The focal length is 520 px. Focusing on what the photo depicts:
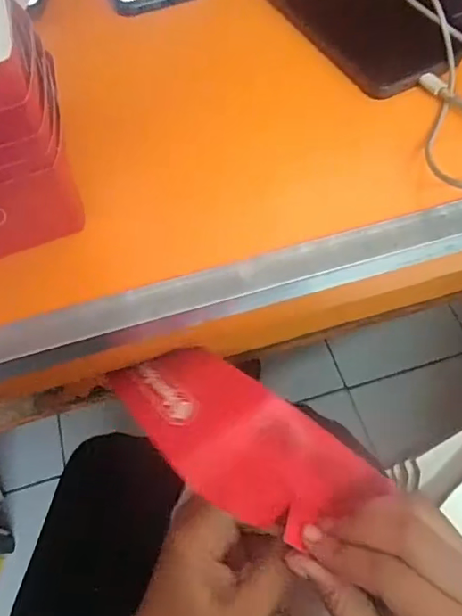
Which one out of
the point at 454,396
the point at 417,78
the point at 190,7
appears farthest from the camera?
the point at 454,396

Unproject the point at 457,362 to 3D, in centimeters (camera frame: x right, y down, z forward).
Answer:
(46.9, 11.1, 111.8)

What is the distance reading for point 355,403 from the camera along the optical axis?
3.636 feet

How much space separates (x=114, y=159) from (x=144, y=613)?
0.980 feet

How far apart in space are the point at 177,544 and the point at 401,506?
116 millimetres

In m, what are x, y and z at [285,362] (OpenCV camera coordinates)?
(0.119, 0.117, 1.153)

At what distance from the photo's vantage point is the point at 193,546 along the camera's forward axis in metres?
0.278

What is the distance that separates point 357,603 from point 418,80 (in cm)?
31.6

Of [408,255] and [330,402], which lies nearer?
[408,255]

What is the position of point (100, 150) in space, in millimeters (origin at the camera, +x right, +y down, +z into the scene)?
(-99, -120, 384)

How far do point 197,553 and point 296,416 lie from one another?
8.7cm

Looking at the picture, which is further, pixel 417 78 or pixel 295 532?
pixel 417 78

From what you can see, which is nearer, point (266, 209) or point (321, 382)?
point (266, 209)

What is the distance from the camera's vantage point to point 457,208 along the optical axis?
0.304 m

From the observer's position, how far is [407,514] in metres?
0.260

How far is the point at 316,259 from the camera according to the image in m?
0.294

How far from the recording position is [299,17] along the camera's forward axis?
0.411 meters

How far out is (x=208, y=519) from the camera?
0.917 feet

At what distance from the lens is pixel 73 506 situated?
0.584m

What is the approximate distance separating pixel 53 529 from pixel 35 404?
0.828 feet

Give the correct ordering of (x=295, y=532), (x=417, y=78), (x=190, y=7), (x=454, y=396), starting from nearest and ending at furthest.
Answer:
(x=295, y=532) < (x=417, y=78) < (x=190, y=7) < (x=454, y=396)

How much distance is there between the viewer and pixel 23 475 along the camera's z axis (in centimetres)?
106.7
